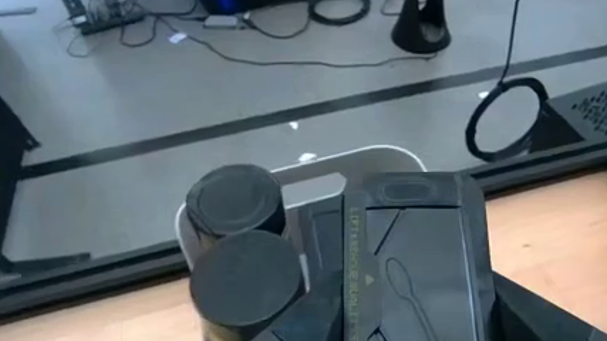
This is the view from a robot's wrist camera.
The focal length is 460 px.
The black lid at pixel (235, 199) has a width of 4.4 centimeters.
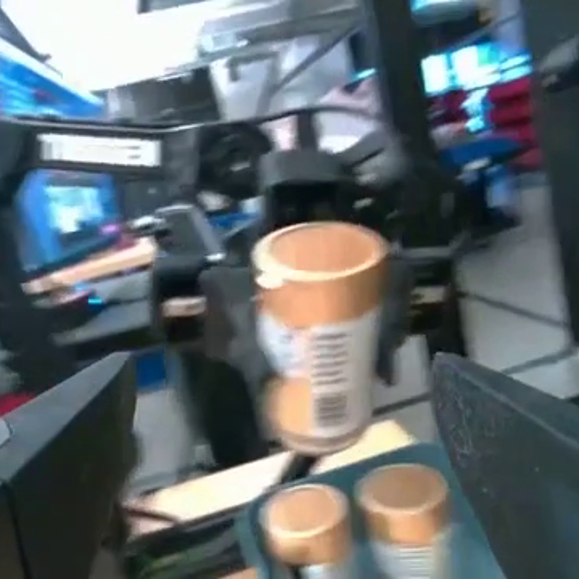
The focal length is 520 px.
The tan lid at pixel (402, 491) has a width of 5.7 centimeters.
